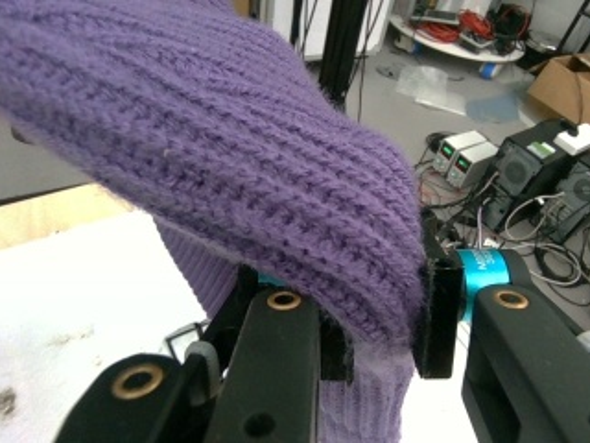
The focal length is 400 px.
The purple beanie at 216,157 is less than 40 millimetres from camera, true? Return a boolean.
false
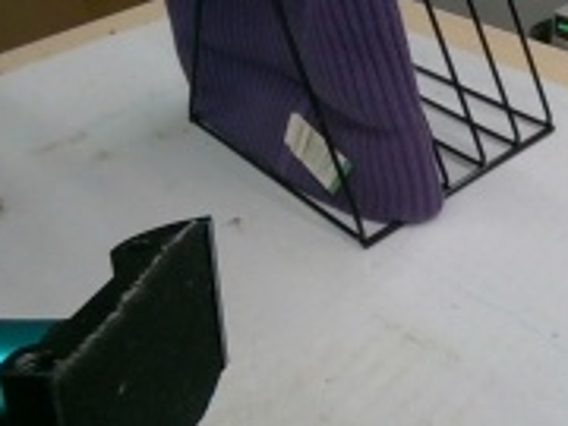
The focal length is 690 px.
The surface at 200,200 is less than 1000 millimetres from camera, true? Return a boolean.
true
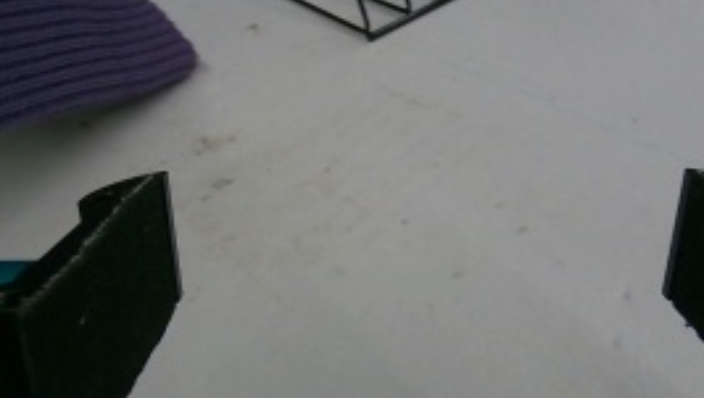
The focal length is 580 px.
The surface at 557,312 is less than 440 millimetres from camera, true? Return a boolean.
true
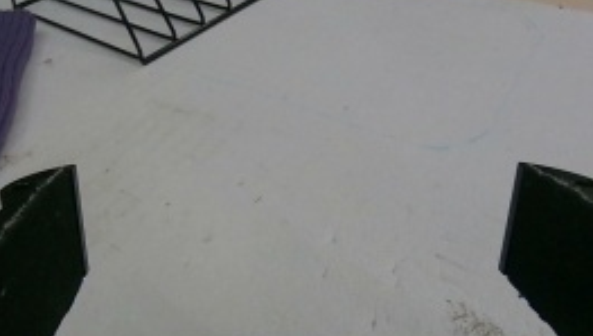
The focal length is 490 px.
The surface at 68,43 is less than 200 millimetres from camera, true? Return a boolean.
false
